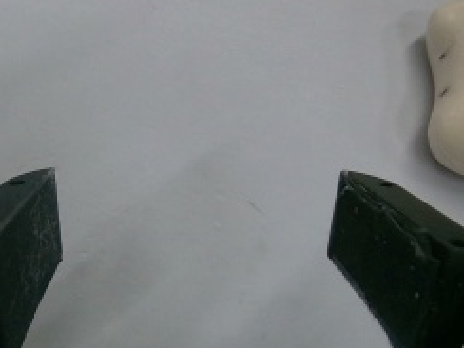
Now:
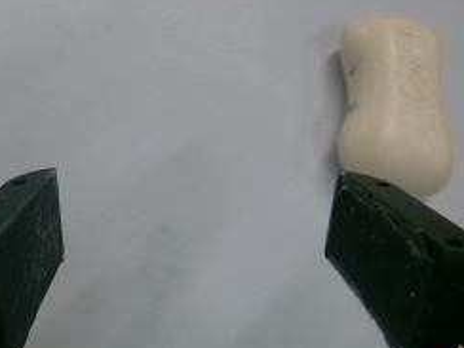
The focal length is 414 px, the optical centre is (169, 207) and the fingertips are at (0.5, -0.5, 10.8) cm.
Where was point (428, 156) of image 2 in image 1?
out of view
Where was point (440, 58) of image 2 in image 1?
out of view
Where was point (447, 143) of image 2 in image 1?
out of view
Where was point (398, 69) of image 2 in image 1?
out of view
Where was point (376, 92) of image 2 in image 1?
out of view
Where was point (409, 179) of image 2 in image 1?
out of view
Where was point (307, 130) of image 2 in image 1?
[392, 114]
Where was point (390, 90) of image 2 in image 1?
out of view
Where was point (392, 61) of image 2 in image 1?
out of view
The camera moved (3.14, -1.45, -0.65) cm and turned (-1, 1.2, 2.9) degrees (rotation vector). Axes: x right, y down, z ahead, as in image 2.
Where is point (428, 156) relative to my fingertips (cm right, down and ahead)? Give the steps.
Same point in image 1: out of view, so can't triangulate
Depth by eye ≈ 17.0 cm
Right of the camera = (x − centre x) × depth / focal length = (428 − 169) × 17.0 / 414 = 10.6 cm
Down from the camera = (y − centre y) × depth / focal length = (156 − 207) × 17.0 / 414 = -2.1 cm
Offset = (right, down, depth) − fingertips = (10.6, -2.1, 17.0) − (0.5, -0.5, 10.8) = (10.1, -1.6, 6.2) cm
Between the fingers? no
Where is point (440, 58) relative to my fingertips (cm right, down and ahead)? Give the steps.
Same point in image 1: out of view, so can't triangulate
Depth by eye ≈ 19.2 cm
Right of the camera ≈ 12.7 cm
Down from the camera ≈ -7.0 cm
Offset = (right, down, depth) − fingertips = (12.7, -7.0, 19.2) − (0.5, -0.5, 10.8) = (12.2, -6.5, 8.4) cm
Between the fingers? no
